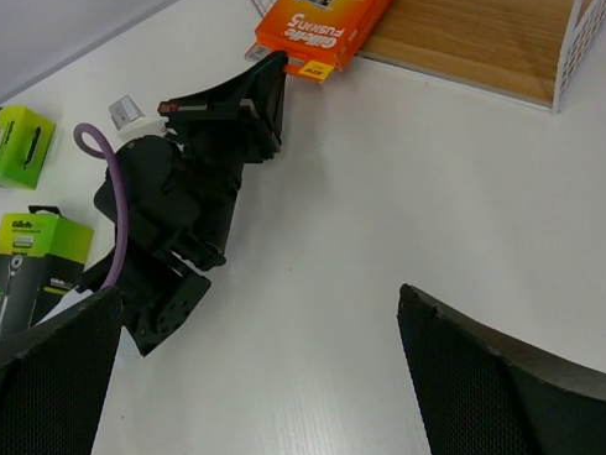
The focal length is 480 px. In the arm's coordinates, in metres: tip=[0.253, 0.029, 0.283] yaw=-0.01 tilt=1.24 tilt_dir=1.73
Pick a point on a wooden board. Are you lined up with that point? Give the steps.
Wooden board: at (480, 14)
Spot straight below the gripper: (409, 360)
Error right in the image ≈ 0.096 m
Error up in the image ≈ 0.295 m
Image right, in the arm's axes = (cos(yaw), sin(yaw)) = (cos(-0.01), sin(-0.01)) = (1.000, -0.010)
Image up, in the arm's axes = (-sin(yaw), cos(yaw)) = (0.010, 1.000)
Move = error right * image right + error up * image up = 0.096 * (1.000, -0.010) + 0.295 * (0.010, 1.000) = (0.099, 0.294) m
Target = tip + move = (0.253, 0.029) + (0.099, 0.294) = (0.352, 0.323) m
Length of the move = sqrt(0.099^2 + 0.294^2) = 0.310 m
Lined up (within 0.02 m)? 0.310 >= 0.02, so no
